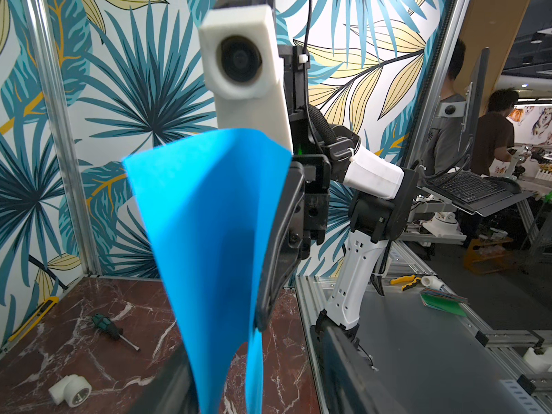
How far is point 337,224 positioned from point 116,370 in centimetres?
71.8

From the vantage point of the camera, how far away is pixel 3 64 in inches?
18.97

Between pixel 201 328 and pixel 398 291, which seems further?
pixel 398 291

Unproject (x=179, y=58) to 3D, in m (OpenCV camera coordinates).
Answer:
(-0.259, -0.369, 0.598)

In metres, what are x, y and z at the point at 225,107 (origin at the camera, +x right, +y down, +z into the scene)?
(-0.028, -0.051, 0.125)

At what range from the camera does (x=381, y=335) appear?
27.12 inches

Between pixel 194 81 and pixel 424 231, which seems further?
pixel 424 231

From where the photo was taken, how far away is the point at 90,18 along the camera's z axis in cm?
55.3

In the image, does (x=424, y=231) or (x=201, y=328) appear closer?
(x=201, y=328)

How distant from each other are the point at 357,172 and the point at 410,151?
0.495 metres

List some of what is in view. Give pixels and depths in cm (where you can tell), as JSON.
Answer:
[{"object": "white pipe fitting", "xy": [70, 391], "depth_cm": 42.7}, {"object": "paper", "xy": [212, 233]}, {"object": "yellow utility knife", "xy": [34, 317], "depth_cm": 58.2}, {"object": "screwdriver", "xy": [112, 328], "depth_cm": 56.4}]

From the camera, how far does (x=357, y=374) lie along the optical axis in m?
0.065

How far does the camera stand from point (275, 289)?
0.109 metres

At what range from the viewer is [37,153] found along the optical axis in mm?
576

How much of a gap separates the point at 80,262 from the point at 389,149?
1.081 meters

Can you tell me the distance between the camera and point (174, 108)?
642 millimetres

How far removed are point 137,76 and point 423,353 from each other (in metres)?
1.049

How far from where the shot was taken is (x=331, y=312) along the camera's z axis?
52.1 centimetres
